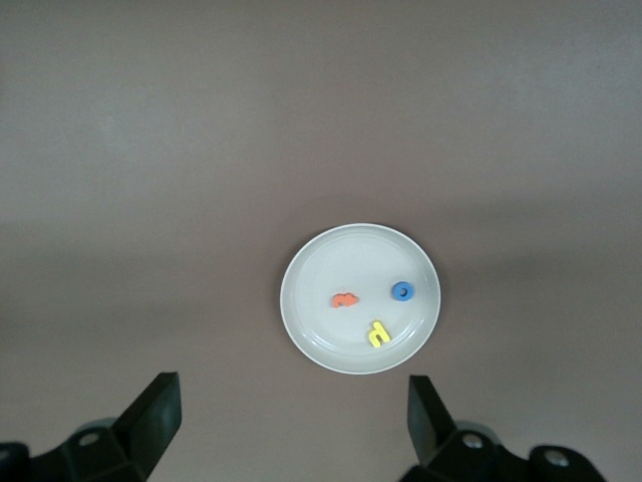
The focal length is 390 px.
So how far is the beige plate located at (321,270) from the surface at (438,316)? -> About 17cm
Depth estimate for the surface at (105,93), please. -> About 45cm
Is the beige plate located at (321,270) nearer than 73cm to the camera or not? -> Yes
Estimate how far from the lens the surface at (232,20) is. -> About 43cm
